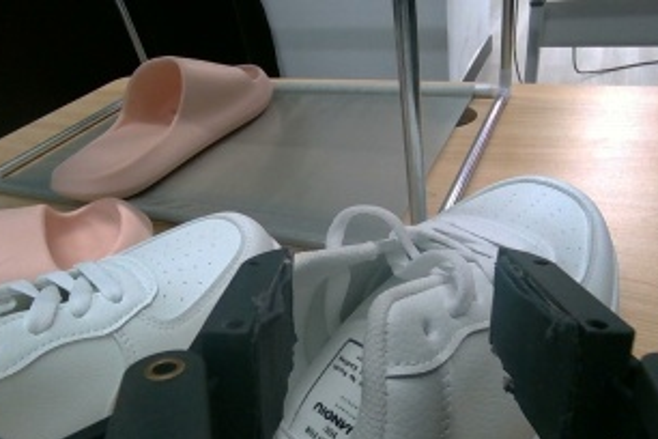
how long the slipper located at (192, 100) in real life
Measure in centimeters. Roughly is fine. Return JSON.
=> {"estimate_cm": 20}
dist the tongue label located at (321, 427) to the slipper located at (192, 100) in centimeters? Roughly is fine. Return JSON.
=> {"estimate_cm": 36}
